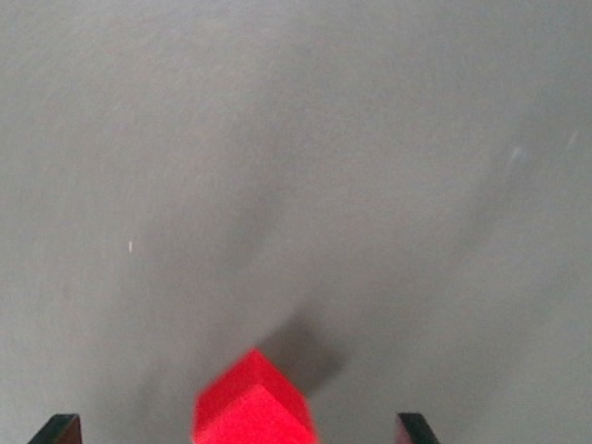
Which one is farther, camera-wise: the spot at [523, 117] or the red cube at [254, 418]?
spot at [523, 117]
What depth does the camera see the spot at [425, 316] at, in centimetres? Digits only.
23.3
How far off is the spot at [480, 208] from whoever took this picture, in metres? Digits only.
0.228
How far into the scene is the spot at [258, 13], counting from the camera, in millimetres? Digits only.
204
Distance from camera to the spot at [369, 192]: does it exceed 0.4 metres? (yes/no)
no
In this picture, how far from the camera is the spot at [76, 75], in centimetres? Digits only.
19.9
